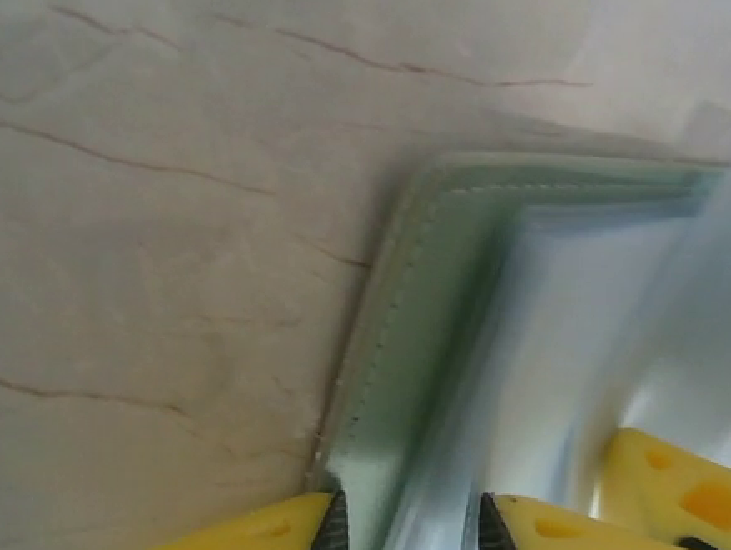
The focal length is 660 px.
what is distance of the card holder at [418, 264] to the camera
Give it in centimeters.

8.1 centimeters.

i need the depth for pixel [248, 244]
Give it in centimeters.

6.8 centimeters.

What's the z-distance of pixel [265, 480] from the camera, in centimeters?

8.8 centimeters.

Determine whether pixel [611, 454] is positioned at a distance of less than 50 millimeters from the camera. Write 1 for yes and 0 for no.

0

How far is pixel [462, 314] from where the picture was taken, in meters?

0.089 meters.

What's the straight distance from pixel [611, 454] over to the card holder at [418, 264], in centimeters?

6.8 centimeters.

